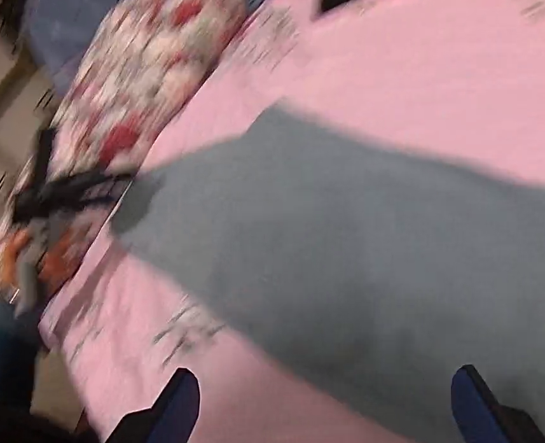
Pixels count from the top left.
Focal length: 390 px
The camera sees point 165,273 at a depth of 0.36 metres.
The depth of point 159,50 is 0.67 metres.
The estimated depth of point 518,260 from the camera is 0.15 metres.
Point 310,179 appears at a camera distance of 0.29 metres.
